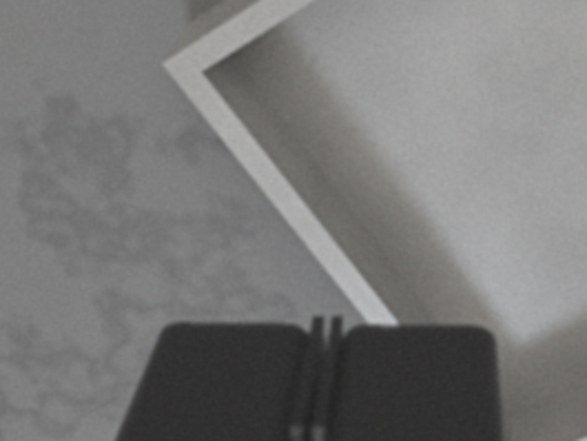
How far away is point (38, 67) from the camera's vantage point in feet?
0.790

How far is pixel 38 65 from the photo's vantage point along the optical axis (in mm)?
240

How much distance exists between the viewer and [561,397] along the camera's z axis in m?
0.260

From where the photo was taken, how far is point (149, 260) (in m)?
0.262

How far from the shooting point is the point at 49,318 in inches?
10.79

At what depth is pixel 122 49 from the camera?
236 millimetres

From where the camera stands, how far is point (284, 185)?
0.726 ft

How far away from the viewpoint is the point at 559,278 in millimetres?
247
